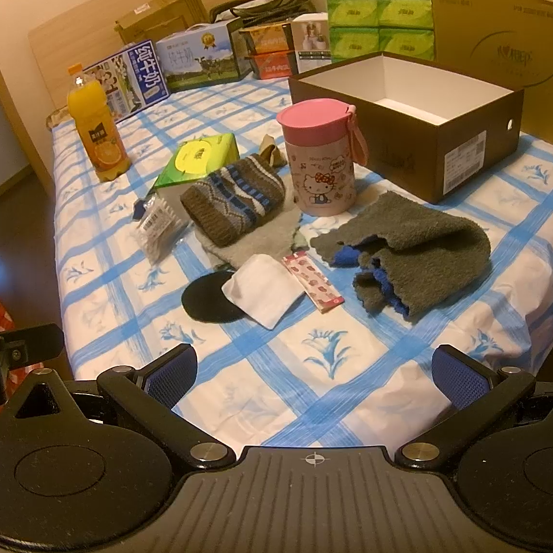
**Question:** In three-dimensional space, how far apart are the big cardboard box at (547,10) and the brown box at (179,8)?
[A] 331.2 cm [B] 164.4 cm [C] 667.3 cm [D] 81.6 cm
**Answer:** [B]

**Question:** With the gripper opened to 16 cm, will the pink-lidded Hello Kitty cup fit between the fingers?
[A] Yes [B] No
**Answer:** [A]

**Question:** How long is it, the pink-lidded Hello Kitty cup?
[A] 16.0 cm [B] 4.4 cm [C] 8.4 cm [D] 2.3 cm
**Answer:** [A]

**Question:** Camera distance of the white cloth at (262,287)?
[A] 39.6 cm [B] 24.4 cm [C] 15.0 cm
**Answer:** [A]

